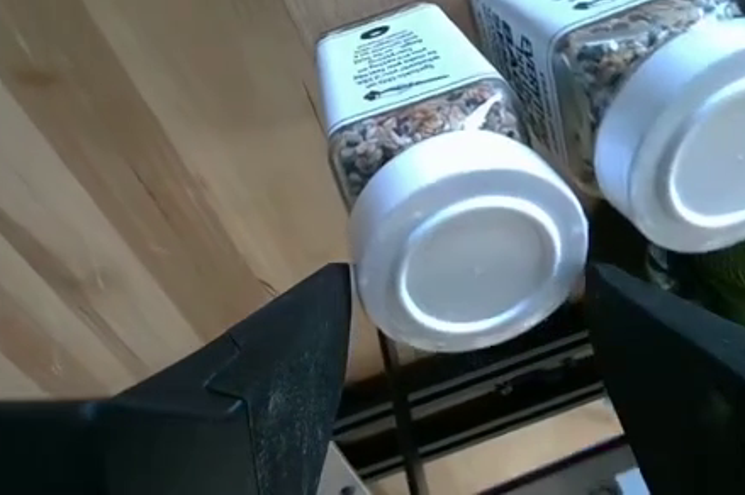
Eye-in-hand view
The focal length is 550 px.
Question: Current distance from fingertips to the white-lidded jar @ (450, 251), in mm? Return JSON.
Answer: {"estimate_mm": 10}

